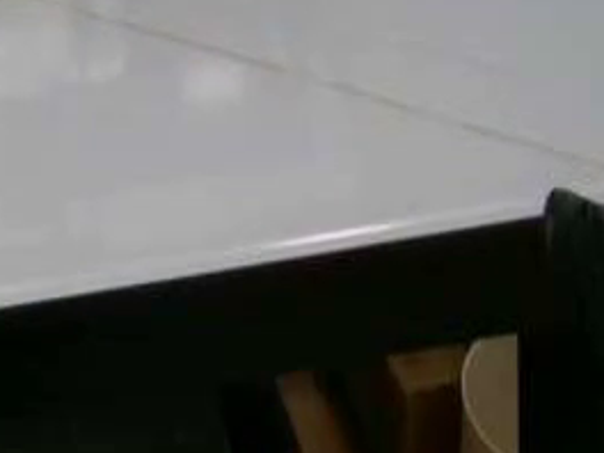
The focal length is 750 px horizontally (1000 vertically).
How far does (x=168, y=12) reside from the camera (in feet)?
1.054

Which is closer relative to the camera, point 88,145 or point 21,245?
point 21,245

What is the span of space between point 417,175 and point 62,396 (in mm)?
116

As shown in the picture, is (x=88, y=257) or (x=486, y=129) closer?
(x=88, y=257)

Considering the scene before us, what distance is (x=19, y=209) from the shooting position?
8.74 inches

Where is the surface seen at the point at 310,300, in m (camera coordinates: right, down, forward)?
(0.001, 0.016, 0.218)

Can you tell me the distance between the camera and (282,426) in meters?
1.180

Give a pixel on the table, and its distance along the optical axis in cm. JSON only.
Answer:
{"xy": [177, 49], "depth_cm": 29.7}

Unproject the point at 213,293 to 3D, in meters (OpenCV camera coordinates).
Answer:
(-0.025, 0.014, 0.209)

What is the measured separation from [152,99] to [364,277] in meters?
0.099

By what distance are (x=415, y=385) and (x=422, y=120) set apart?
81.8 cm

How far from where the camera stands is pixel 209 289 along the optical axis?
208 millimetres

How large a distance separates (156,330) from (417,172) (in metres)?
0.086

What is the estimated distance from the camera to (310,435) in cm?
124.0

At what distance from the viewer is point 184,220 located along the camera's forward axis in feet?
0.716

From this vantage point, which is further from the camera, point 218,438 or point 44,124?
point 218,438

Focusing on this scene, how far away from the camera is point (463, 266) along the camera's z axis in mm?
226

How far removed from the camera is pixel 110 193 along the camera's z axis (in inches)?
9.00
